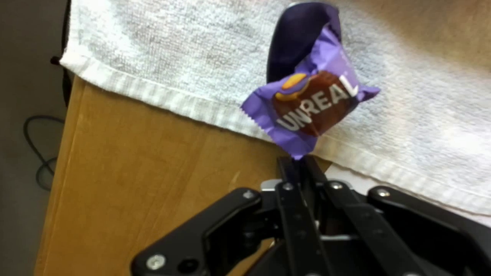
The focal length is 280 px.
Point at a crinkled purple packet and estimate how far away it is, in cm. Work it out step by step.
Location: (295, 106)
Endpoints: (270, 136), (348, 59)
Span in the image = sqrt((348 - 270)**2 + (136 - 59)**2) = 110 px
Physical span ~ 5.2 cm
Depth = focal length * physical span / span in the image = 280 * 5.2 / 110 = 13.2 cm
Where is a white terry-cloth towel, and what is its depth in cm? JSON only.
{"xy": [171, 53], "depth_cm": 17.2}
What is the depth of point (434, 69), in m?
0.169
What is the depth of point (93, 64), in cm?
17.5
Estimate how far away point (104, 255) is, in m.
0.231
